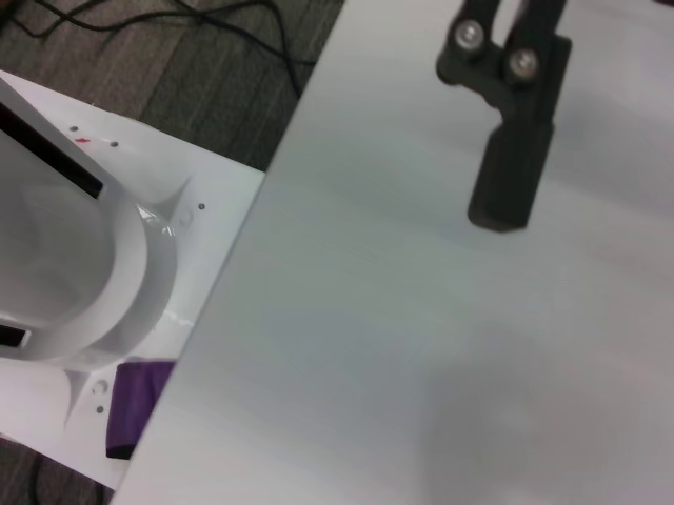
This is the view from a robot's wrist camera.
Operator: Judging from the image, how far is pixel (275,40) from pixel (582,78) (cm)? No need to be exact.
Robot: About 77 cm.
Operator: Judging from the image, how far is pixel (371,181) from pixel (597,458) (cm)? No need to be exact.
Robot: About 12 cm.
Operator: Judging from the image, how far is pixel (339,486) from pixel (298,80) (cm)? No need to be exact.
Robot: About 79 cm.
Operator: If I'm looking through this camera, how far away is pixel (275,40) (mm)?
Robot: About 935 mm.
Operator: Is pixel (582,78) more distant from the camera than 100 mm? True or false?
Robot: True.
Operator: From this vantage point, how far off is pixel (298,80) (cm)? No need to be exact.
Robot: About 92 cm.
